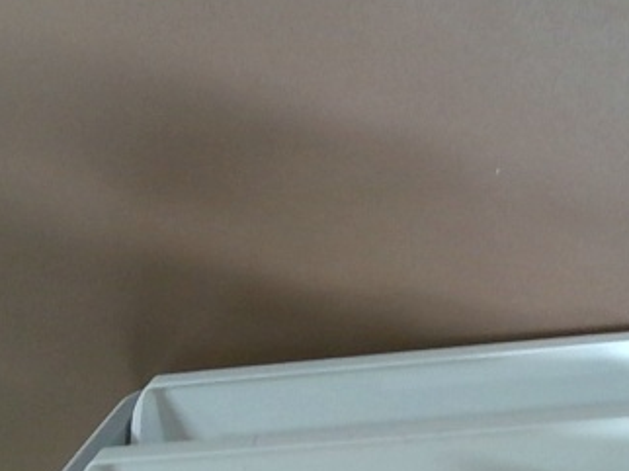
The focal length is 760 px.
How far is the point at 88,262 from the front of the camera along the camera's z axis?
365 mm

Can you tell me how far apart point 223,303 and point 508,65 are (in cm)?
16.8

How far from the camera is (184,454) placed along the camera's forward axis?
0.972ft

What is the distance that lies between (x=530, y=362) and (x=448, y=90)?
0.125 m

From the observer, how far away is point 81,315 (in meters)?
0.373

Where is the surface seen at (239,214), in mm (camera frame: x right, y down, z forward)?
(-34, -10, 350)

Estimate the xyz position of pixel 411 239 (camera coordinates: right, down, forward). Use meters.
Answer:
(0.044, 0.002, 0.344)

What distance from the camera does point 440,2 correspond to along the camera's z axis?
31.7 cm

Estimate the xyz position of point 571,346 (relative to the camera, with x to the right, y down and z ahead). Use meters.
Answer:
(0.114, 0.049, 0.330)

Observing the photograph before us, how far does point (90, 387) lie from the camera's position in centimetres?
38.3

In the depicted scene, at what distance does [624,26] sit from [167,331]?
0.808 ft

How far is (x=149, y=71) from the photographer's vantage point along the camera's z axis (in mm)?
338

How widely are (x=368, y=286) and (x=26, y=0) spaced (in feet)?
0.646

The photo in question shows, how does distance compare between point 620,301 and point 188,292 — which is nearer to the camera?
point 620,301

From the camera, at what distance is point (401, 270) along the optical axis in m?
0.349

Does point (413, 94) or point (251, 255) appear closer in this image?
point (413, 94)

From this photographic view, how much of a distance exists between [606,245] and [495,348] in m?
0.068

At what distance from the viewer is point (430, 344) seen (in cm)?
35.6

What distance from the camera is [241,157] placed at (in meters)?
0.343

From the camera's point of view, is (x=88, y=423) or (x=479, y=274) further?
(x=88, y=423)

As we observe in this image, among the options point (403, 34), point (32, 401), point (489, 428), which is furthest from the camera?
point (32, 401)

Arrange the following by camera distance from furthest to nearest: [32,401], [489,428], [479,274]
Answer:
[32,401] → [479,274] → [489,428]

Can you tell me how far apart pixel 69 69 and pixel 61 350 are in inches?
5.43
